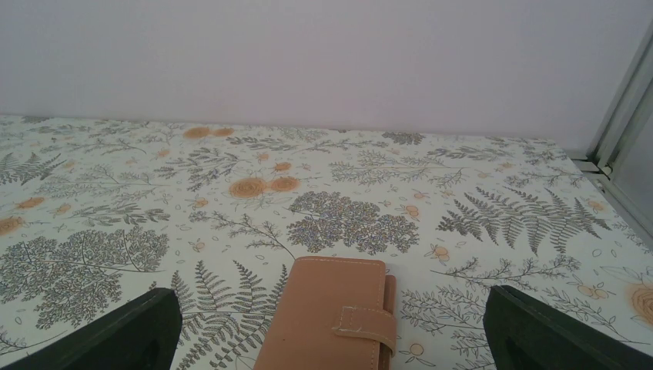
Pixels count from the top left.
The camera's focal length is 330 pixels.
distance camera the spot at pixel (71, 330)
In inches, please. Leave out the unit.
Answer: 9.0
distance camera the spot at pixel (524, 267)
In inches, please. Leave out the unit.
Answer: 10.4
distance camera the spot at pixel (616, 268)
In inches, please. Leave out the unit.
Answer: 10.3
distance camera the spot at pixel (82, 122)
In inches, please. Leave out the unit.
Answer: 21.1
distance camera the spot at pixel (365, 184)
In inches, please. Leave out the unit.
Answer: 14.4
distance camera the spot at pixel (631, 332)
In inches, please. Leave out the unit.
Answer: 8.5
